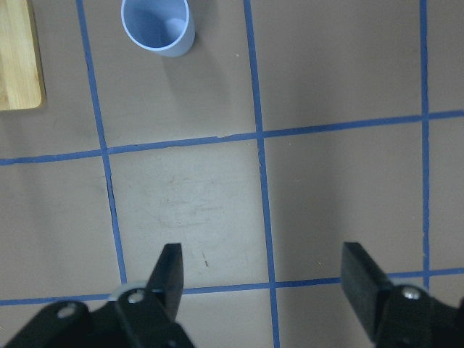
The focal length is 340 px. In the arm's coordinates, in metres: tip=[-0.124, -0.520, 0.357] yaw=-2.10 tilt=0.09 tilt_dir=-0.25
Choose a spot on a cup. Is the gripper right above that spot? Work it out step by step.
Cup: at (160, 25)
Going straight down, the gripper lands at: (257, 169)
Offset right in the image ~ -0.134 m
Offset up in the image ~ 0.205 m
Image right, in the arm's axes = (cos(yaw), sin(yaw)) = (cos(-2.10), sin(-2.10)) = (-0.505, -0.863)
Image up, in the arm's axes = (-sin(yaw), cos(yaw)) = (0.863, -0.505)
Move = offset right * image right + offset up * image up = -0.134 * (-0.505, -0.863) + 0.205 * (0.863, -0.505) = (0.245, 0.012) m
Goal = tip + move = (-0.124, -0.520) + (0.245, 0.012) = (0.121, -0.508) m
Distance to move = sqrt(0.245**2 + 0.012**2) = 0.245 m
Lined up (within 0.02 m)? 0.245 >= 0.02, so no
